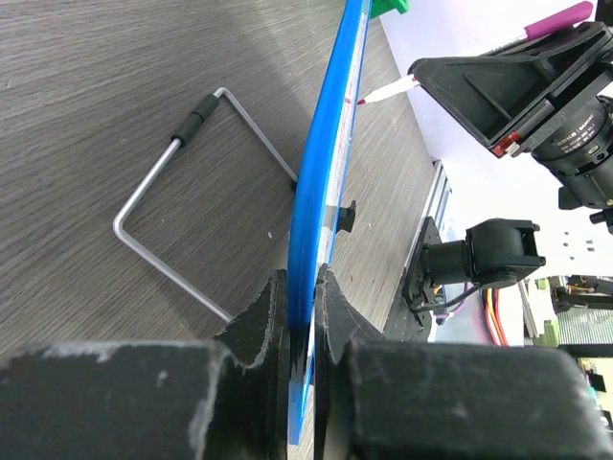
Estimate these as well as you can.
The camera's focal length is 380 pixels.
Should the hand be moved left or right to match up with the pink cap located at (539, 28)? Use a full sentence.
With respect to the fingers, the pink cap located at (539, 28) is located on the right.
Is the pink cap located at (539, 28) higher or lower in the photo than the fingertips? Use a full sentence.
In the photo, the pink cap located at (539, 28) appears higher than the fingertips.
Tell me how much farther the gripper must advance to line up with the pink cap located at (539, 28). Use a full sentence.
The fingertips would come level with the pink cap located at (539, 28) after a forward move of 196 millimetres.
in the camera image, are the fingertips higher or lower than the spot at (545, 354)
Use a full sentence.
In the camera image, the fingertips appear higher than the spot at (545, 354).
